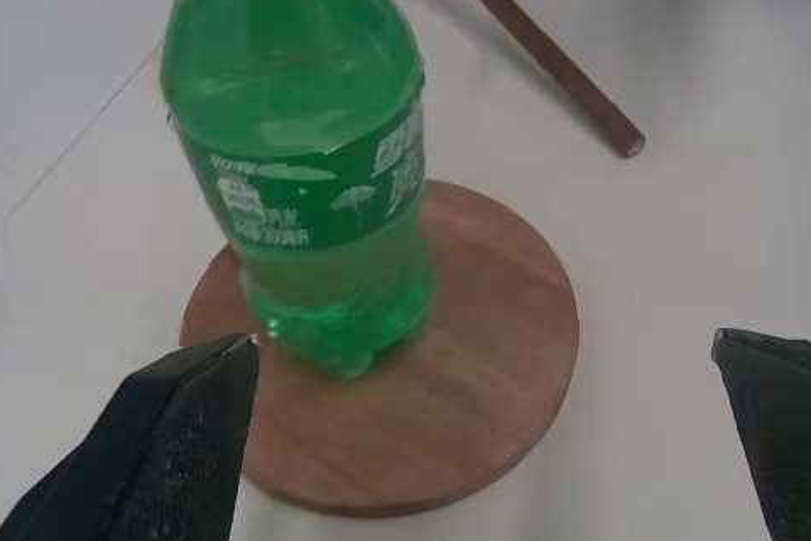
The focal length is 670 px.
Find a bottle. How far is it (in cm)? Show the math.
Position in the image: (301, 141)
Edge pixels: (178, 134), (423, 126)
Apparent size = sqrt((423 - 178)**2 + (134 - 126)**2) = 245 px
Actual size ~ 5.9 cm
Distance = focal length * actual size / apparent size = 670 * 5.9 / 245 = 16.1 cm
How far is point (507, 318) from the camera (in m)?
0.234
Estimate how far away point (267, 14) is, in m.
0.141
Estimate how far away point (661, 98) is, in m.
0.313
